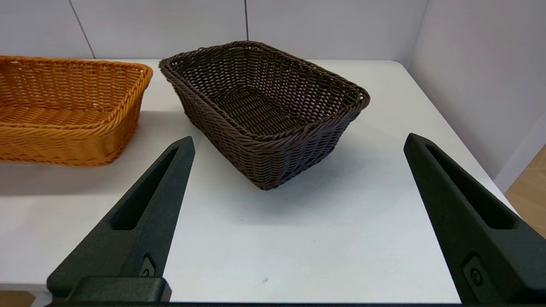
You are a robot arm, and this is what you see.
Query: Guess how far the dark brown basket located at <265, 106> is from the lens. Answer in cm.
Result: 50.2 cm, roughly.
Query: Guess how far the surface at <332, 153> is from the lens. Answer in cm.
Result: 40.7 cm, roughly.
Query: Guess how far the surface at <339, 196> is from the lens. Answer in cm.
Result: 33.9 cm, roughly.
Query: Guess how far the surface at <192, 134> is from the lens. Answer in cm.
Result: 45.5 cm, roughly.
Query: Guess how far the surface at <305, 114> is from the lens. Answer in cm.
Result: 45.4 cm, roughly.
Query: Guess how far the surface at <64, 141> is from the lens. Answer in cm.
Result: 34.8 cm, roughly.
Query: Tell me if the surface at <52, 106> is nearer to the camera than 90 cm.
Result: Yep.
